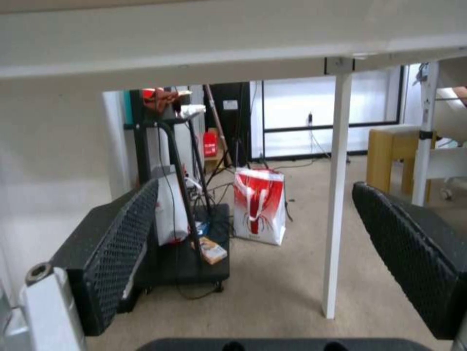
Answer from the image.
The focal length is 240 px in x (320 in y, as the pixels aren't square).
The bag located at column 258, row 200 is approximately 1.0 feet in width.
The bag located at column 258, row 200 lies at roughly 4.3 feet from the camera.
